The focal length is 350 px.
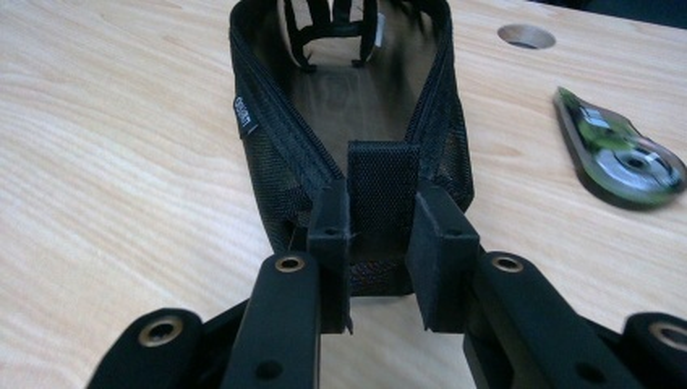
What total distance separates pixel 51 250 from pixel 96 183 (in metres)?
0.044

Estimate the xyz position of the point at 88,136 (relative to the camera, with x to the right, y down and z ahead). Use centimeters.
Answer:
(-16.3, -3.6, 22.3)

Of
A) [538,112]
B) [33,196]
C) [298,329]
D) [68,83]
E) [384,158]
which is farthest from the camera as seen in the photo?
[68,83]

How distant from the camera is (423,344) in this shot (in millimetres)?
141

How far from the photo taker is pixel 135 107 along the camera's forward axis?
24.4 cm

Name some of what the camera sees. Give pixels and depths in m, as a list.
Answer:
- dispenser (619, 154): 0.193 m
- pouch (357, 122): 0.234 m

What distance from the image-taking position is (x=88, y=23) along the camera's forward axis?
0.332 meters

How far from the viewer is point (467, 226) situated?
0.253 feet

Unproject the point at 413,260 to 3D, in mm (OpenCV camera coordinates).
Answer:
(18, 17, 91)

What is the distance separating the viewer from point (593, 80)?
270 millimetres

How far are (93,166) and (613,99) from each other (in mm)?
350

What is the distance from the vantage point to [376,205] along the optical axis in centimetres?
9.2

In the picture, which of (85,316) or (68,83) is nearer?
(85,316)

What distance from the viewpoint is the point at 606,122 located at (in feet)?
0.691

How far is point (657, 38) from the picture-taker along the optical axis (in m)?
0.315

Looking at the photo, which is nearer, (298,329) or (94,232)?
(298,329)

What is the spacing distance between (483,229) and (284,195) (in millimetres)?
112

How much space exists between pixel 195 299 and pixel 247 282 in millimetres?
23
